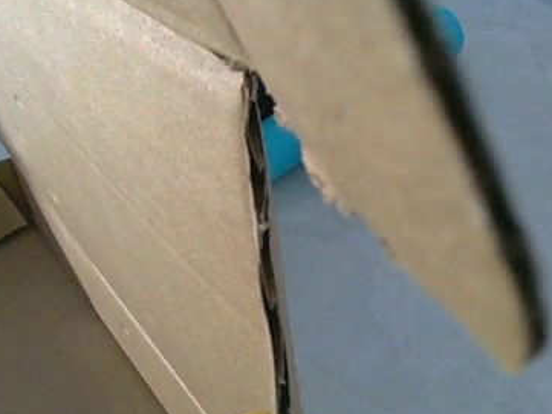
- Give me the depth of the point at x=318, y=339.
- 0.301 meters
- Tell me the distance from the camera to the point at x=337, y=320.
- 0.307 meters
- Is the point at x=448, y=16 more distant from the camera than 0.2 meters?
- Yes
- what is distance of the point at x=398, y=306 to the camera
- 0.308 meters
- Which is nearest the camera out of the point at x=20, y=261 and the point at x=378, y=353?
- The point at x=378, y=353
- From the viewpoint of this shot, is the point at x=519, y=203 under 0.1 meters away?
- No
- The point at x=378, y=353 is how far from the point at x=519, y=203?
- 0.122 meters
